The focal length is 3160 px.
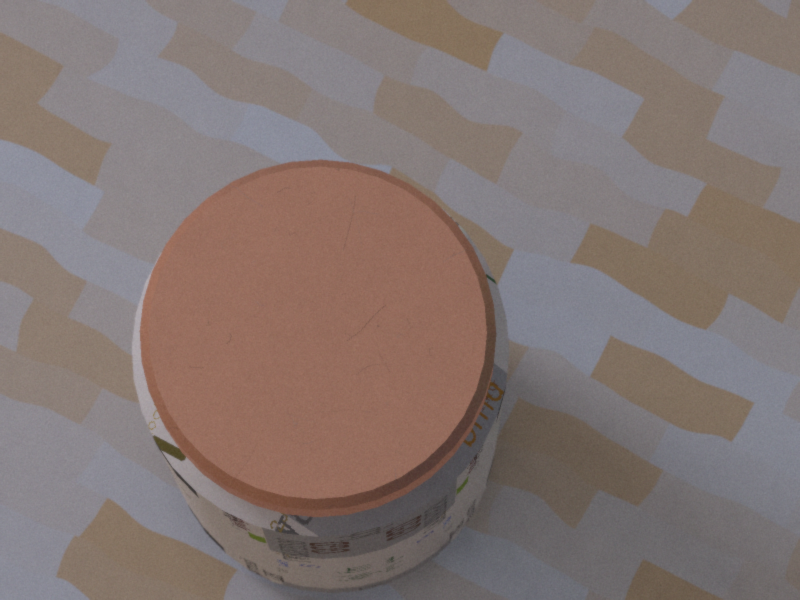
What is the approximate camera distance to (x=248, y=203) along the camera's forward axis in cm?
65.5

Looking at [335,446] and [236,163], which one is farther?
[236,163]

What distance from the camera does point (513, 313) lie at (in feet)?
2.59

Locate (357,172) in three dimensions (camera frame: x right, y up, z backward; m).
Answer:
(-0.009, 0.026, -0.657)

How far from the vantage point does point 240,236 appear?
0.65 metres

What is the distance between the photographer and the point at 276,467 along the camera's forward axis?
644 mm

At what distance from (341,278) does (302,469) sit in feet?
0.13

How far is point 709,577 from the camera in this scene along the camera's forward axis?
2.547 feet

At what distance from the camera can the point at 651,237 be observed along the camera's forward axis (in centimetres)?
79.3

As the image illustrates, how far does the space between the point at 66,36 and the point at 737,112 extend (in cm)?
17.1

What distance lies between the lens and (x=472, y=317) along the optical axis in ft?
2.13

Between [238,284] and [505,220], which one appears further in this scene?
[505,220]

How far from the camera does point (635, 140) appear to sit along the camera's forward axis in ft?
2.62

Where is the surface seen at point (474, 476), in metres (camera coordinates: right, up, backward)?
(0.016, -0.039, -0.701)

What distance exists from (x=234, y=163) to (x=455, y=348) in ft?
0.54

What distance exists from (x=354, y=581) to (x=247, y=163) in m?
0.12

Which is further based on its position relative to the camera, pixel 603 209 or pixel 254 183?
pixel 603 209
